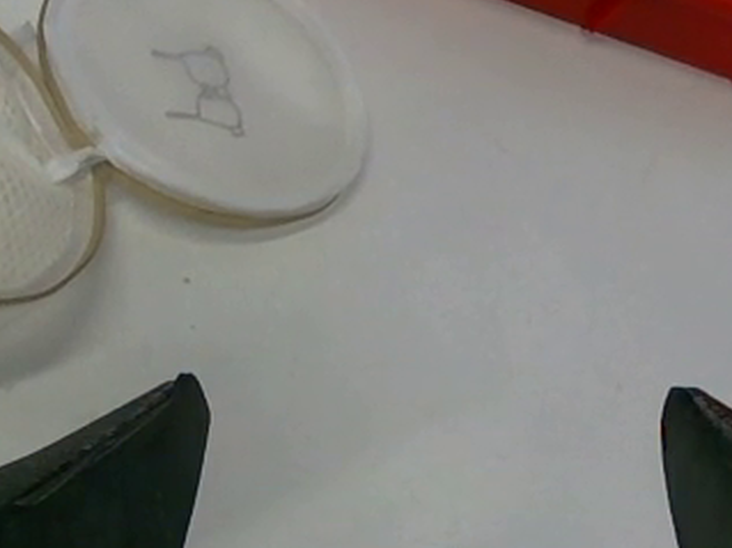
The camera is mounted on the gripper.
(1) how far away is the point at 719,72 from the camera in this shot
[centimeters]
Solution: 65.2 centimeters
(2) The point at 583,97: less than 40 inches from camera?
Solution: yes
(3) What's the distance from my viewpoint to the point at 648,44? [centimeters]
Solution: 62.0 centimeters
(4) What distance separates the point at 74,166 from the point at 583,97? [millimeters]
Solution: 335 millimeters
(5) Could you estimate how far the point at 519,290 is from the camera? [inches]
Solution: 19.6 inches
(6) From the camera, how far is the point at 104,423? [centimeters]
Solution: 12.6 centimeters
